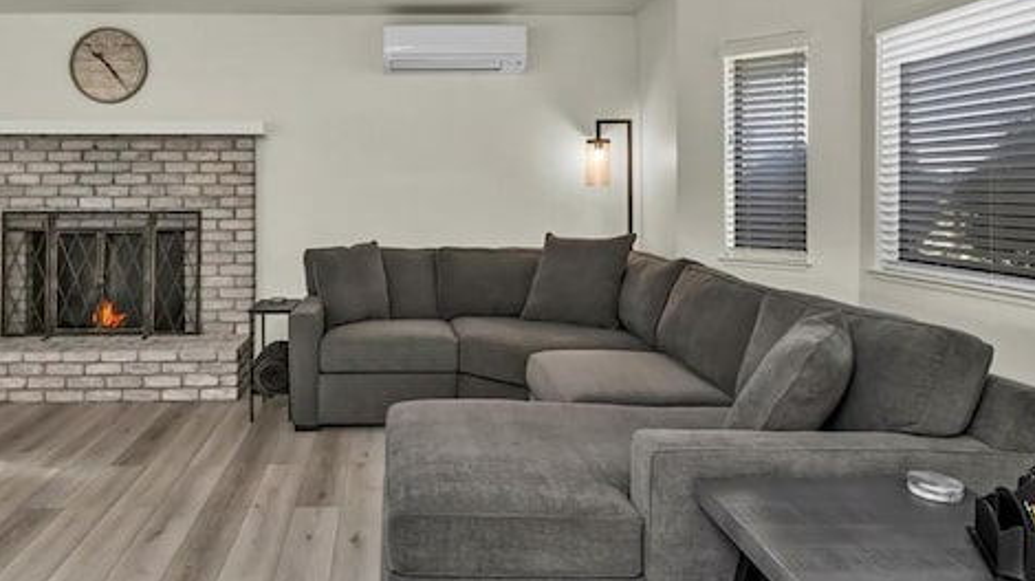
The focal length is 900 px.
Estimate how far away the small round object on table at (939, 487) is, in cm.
189.0
